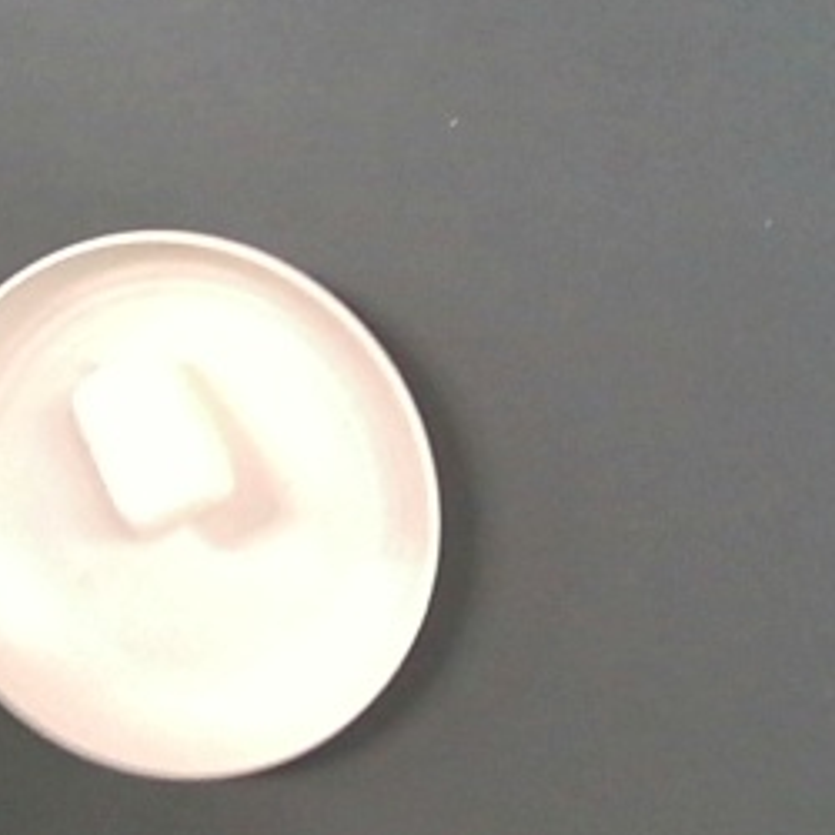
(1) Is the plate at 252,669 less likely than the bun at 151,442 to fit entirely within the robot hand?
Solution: yes
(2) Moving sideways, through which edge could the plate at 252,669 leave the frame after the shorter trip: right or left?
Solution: left
